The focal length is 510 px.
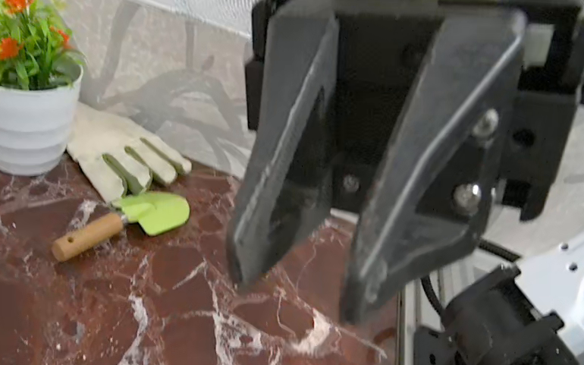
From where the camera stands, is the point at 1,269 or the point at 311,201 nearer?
the point at 311,201

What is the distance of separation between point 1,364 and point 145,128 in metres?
0.457

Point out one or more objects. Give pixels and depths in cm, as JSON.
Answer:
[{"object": "small green shovel", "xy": [144, 216], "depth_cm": 57.1}]

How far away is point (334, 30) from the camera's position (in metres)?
0.158

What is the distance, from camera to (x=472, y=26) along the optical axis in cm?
14.5

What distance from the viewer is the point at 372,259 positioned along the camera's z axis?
11.1 cm

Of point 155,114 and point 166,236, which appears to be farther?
point 155,114

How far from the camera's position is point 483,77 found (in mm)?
136

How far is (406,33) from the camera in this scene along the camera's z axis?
0.157 m

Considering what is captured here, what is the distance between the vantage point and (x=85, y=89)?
78.0cm

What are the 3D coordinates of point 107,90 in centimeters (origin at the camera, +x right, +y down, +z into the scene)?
(-29.3, -13.5, 77.5)

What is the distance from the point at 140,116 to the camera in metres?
0.783

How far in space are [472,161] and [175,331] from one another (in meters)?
0.389

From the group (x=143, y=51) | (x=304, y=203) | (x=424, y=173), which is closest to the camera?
(x=424, y=173)

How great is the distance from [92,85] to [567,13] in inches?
28.98

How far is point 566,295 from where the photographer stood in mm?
407

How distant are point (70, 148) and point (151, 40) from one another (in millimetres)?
196

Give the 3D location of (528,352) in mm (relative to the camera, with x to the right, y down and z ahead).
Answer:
(168, 117, 402)
